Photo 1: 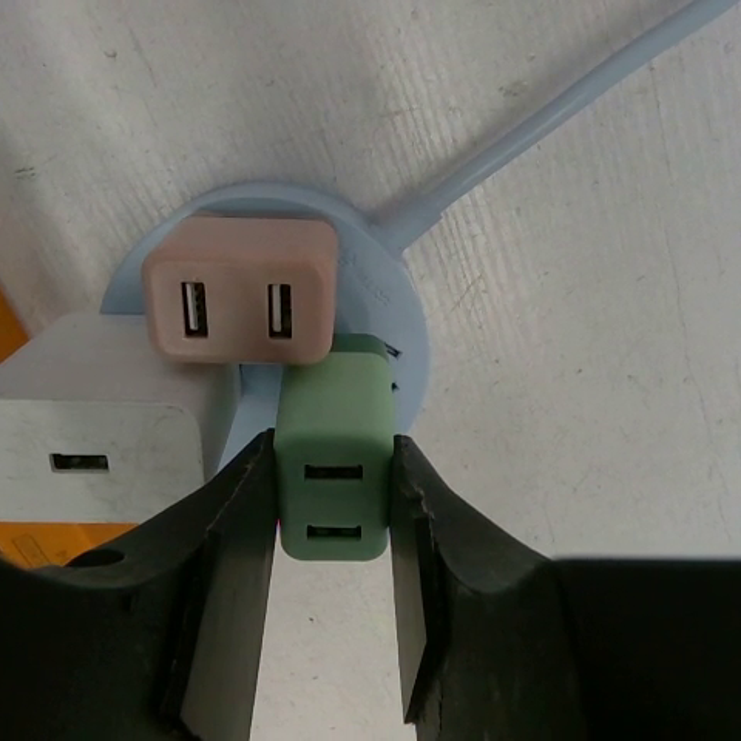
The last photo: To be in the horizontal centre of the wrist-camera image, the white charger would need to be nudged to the right.
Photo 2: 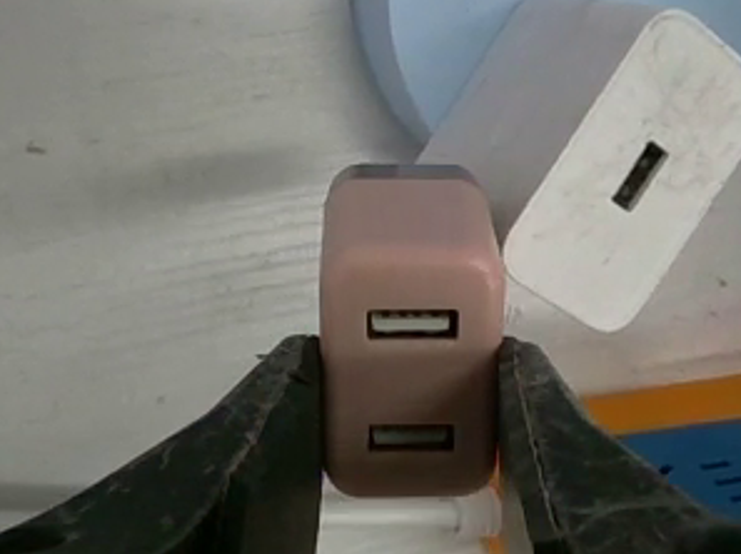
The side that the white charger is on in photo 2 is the right.
